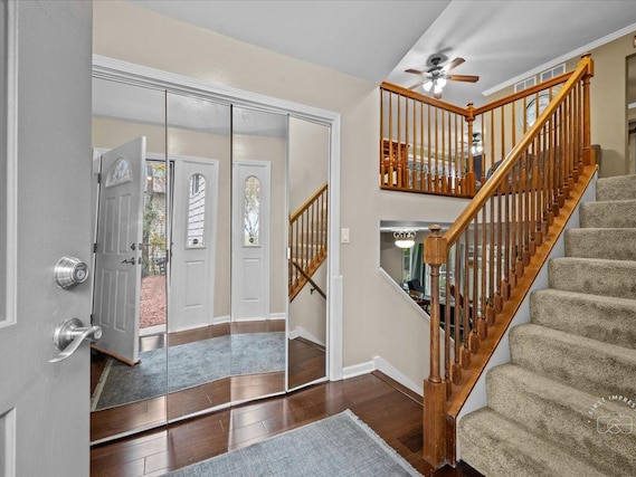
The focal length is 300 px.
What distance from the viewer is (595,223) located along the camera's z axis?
7.17 ft

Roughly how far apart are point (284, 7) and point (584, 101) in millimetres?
2604

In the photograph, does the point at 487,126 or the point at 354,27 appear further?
the point at 487,126

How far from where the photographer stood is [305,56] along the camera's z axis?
215 cm

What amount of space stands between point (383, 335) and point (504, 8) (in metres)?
3.62

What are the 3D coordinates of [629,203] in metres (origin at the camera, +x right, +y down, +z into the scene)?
(2.11, -0.23, 2.00)

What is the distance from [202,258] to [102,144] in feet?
2.90

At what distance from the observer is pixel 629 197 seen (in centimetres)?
221

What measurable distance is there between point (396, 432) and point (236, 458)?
3.01ft

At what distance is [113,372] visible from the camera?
1.83 metres

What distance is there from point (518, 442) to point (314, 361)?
1.40 m

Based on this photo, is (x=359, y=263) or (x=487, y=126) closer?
(x=359, y=263)

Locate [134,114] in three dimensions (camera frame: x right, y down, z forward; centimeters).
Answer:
(-109, -74, 180)

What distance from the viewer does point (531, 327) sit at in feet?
5.69

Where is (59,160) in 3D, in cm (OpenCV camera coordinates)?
(-53, -16, 62)

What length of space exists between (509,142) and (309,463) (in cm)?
551

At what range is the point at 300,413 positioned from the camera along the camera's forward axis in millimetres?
1971

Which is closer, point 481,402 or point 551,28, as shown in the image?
point 481,402

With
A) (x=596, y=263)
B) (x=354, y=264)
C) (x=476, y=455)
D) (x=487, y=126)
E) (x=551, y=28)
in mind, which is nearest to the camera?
(x=476, y=455)

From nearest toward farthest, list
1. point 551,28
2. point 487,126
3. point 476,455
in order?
1. point 476,455
2. point 551,28
3. point 487,126

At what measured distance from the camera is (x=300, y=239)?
2.33 metres

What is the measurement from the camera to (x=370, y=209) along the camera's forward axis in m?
2.59

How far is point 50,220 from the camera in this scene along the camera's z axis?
1.96 feet
